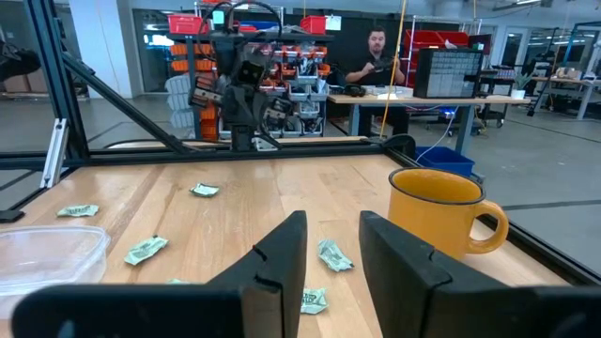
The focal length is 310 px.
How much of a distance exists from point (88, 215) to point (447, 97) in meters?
2.67

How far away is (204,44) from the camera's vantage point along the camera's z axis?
258.7 centimetres

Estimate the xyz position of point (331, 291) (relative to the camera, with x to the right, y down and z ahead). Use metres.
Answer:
(0.032, 0.130, 0.327)

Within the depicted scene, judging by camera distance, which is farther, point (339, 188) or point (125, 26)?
point (125, 26)

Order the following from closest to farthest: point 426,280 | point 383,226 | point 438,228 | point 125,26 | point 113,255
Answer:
point 426,280 < point 383,226 < point 438,228 < point 113,255 < point 125,26

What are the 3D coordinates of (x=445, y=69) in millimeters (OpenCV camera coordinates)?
(1150, -813, 2426)

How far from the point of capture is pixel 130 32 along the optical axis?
4.54 m

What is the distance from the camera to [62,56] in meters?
0.58

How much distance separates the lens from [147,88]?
4885 mm

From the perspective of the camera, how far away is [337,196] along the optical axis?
21.58 inches

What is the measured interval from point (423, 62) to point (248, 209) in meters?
2.42

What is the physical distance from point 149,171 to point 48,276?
1.087ft

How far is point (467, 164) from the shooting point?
8.435 feet

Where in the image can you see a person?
(377, 56)

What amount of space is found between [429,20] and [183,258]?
17.202 ft

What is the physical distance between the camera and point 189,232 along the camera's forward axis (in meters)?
0.43

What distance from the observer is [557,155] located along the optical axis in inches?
143.79

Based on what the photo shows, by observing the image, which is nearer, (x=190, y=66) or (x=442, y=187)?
(x=442, y=187)
